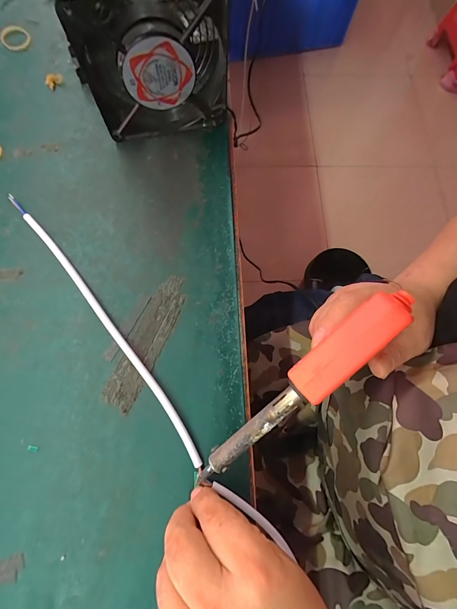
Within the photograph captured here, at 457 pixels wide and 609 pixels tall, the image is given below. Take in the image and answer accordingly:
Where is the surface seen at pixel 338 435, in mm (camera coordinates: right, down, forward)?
(117, 139, 312)

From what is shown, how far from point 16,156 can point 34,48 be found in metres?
0.14

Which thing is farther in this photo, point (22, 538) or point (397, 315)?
point (22, 538)

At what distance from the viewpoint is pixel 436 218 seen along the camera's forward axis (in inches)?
58.32

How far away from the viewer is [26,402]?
241 mm

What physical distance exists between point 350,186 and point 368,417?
1.26m

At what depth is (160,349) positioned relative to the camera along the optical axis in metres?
0.26

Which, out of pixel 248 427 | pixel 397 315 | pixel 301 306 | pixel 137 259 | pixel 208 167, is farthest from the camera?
pixel 301 306

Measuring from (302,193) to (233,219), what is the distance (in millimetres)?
1113

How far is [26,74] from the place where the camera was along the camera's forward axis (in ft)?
1.07

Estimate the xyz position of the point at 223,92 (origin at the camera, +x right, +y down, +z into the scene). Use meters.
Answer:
(-0.005, -0.204, 0.284)

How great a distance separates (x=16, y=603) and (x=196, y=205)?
341 millimetres

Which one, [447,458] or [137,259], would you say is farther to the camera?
[137,259]

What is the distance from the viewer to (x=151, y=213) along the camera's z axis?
0.950ft

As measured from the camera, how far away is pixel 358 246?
59.43 inches

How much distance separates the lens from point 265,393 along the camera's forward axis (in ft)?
1.30

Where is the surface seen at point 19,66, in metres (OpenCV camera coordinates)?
(-0.232, -0.265, 0.328)

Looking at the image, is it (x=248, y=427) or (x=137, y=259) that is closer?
(x=248, y=427)

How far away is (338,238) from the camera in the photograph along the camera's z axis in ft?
4.83

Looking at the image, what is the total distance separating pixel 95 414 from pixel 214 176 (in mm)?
246

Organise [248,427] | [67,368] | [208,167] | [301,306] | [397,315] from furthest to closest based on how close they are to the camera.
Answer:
[301,306] > [208,167] > [67,368] > [248,427] > [397,315]

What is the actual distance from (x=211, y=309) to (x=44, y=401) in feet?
0.51

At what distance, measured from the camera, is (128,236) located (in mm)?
281
